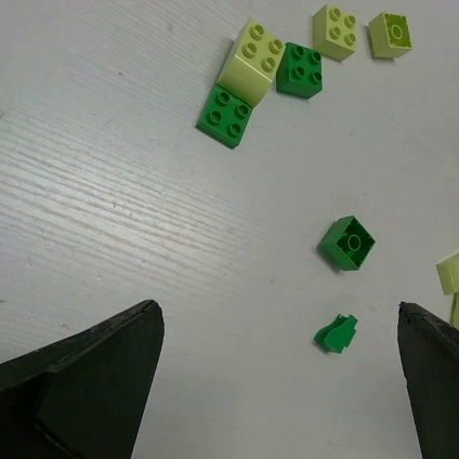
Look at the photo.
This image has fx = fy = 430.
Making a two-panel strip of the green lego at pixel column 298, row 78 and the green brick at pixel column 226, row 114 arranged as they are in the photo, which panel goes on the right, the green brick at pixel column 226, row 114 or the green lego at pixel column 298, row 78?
the green lego

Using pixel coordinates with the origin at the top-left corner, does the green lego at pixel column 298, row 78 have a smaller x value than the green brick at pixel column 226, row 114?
no

